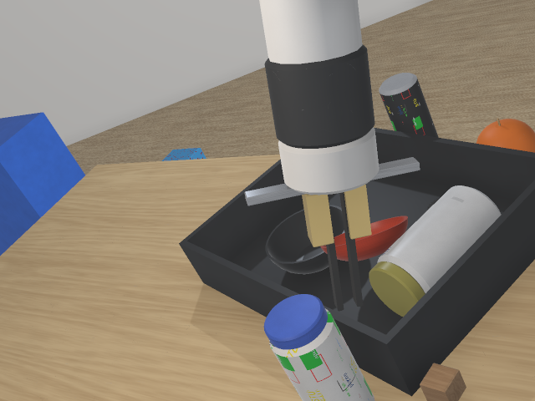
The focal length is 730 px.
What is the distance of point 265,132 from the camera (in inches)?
135.35

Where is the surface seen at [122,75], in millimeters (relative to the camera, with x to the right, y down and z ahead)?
(-843, -726, 4226)

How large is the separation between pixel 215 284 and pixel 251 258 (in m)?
0.068

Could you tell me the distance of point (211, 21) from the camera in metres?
4.018

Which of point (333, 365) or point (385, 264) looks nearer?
point (333, 365)

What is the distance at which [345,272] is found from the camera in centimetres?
90.7

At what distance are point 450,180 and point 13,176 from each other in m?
1.880

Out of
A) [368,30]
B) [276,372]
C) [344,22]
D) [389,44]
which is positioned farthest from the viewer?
[368,30]

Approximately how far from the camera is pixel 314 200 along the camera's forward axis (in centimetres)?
47.6

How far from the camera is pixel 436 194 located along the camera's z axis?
3.147ft

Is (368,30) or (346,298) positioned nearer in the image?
(346,298)

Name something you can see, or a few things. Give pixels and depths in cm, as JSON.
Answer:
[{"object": "jar", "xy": [314, 352], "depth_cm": 64.7}]

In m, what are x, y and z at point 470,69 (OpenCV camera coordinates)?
(0.857, -0.553, 3.076)

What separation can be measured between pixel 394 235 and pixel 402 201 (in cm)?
19.0

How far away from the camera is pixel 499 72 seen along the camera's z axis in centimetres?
295.3

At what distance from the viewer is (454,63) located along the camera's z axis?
3.182m

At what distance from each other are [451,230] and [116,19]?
3.581 meters

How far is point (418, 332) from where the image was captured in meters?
0.700
